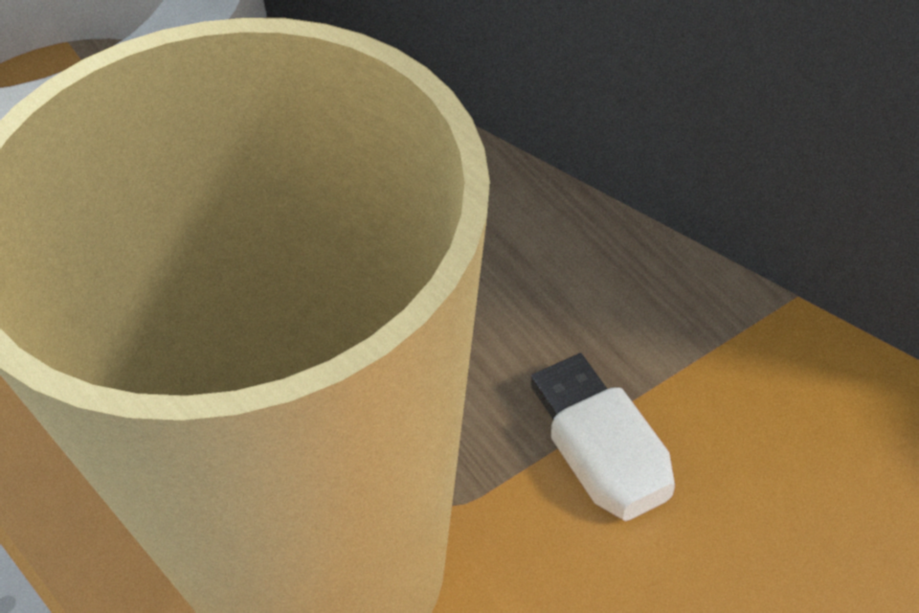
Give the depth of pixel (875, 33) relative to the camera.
20.2 cm

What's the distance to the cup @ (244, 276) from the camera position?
19.3 cm

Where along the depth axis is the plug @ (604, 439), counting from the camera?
22.6 cm

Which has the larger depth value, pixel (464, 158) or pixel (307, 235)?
Pixel (307, 235)

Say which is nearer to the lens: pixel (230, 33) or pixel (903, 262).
Pixel (230, 33)

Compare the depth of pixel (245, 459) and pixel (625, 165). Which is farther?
Pixel (625, 165)

